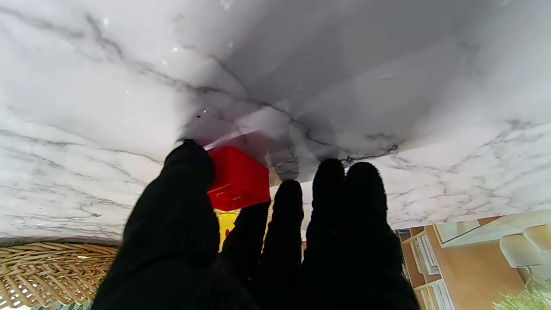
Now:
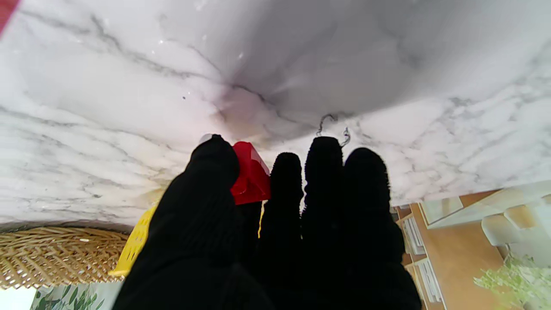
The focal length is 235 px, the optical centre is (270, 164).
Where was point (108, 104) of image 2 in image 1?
[108, 122]
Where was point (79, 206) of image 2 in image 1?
[77, 223]
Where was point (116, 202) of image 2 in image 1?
[117, 221]
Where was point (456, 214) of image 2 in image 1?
[472, 232]
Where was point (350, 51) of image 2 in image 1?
[408, 64]
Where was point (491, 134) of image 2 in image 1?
[541, 158]
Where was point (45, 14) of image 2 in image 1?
[26, 12]
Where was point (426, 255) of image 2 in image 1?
[440, 276]
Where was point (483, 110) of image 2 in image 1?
[541, 134]
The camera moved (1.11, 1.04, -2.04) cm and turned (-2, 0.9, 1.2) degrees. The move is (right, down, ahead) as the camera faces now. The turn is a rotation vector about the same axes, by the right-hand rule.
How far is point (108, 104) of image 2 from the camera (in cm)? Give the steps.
In image 1: (108, 122)
Lens distortion: small
Corrected for the turn = (108, 122) rotated by (2, -0.9, -1.2) degrees = (100, 116)
Parallax in y = 116 - 104 = 12 px
Pixels from centre = 116 - 164 = -48 px
Depth = (focal length × move down - pixels from centre × move ahead) / parallax = (235 × 1.04 - (-48) × (-2.04)) / 12 = (244.4 - 97.92) / 12 = 146.48 / 12 = 12.2 cm
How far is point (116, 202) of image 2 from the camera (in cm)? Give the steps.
In image 1: (117, 221)
Lens distortion: small
Corrected for the turn = (117, 221) rotated by (2, -0.9, -1.2) degrees = (114, 216)
Parallax in y = 216 - 202 = 14 px
Pixels from centre = 216 - 164 = 52 px
Depth = (focal length × move down - pixels from centre × move ahead) / parallax = (235 × 1.04 - 52 × (-2.04)) / 14 = (244.4 - (-106.08)) / 14 = 350.48 / 14 = 25.0 cm
